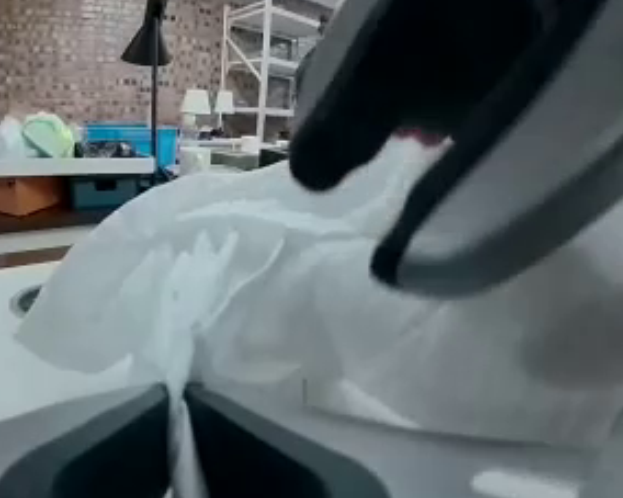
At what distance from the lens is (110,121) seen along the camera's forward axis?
2.251 metres

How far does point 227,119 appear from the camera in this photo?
3045 millimetres

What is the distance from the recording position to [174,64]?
2493 mm

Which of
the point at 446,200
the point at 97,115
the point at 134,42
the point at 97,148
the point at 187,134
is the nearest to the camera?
the point at 446,200

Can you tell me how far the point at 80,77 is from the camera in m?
1.942

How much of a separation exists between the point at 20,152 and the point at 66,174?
0.102 m

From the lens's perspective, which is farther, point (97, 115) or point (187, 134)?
point (97, 115)

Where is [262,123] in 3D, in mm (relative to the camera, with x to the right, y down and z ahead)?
(-357, -1021, 2635)

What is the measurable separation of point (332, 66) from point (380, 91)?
1.7cm

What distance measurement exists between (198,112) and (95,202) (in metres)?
1.755

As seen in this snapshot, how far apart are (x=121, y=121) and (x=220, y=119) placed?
0.891 metres

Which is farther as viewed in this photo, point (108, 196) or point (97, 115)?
point (97, 115)

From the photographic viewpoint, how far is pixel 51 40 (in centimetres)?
167.9

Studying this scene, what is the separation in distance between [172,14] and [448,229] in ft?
10.605

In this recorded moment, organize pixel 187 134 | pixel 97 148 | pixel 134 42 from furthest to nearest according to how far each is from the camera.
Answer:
1. pixel 187 134
2. pixel 134 42
3. pixel 97 148

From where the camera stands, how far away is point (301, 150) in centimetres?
10.1

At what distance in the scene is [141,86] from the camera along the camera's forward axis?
234.5 centimetres

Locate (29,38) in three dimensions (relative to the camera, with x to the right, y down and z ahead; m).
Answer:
(-1.925, -1.615, 1.549)

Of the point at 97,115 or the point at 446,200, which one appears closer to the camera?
the point at 446,200

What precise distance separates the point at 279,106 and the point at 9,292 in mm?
3469

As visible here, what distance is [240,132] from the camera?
3.155 m

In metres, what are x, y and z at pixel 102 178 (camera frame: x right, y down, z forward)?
(-0.401, -0.140, 0.552)

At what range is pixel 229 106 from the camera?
2.421m
